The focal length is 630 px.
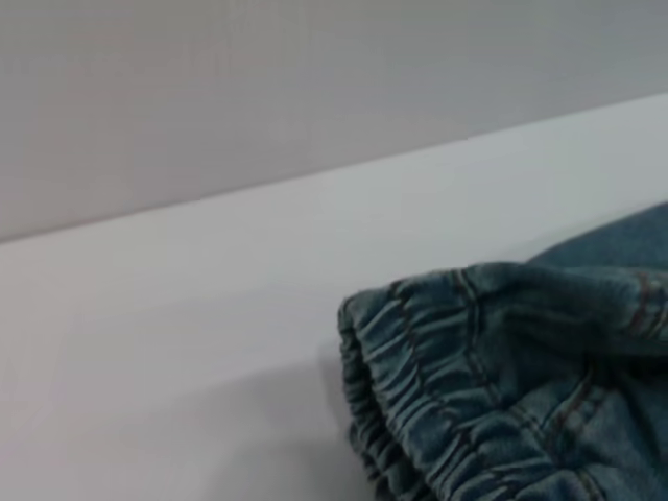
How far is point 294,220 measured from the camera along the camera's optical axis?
0.353 metres

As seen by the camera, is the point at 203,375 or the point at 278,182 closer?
the point at 203,375

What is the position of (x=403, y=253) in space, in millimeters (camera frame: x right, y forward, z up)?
(41, 336, 0)

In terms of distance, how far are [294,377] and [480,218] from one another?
137mm

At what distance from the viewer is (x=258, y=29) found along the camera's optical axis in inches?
11.42

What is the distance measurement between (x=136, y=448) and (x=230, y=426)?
40 mm

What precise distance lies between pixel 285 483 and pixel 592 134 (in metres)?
0.276

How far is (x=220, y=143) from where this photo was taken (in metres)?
0.336

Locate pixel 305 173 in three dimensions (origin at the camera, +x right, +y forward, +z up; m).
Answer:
(-0.012, 0.373, 0.047)

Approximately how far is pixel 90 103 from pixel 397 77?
0.154 metres

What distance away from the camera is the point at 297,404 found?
0.931ft

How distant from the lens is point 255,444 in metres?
0.273

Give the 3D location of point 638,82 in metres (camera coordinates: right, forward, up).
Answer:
(0.194, 0.401, 0.106)

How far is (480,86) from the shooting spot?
361mm

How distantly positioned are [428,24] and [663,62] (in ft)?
0.574

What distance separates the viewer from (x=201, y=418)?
281mm

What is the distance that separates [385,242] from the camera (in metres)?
0.340

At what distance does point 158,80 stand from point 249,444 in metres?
0.169

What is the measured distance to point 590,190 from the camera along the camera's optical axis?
1.179 feet
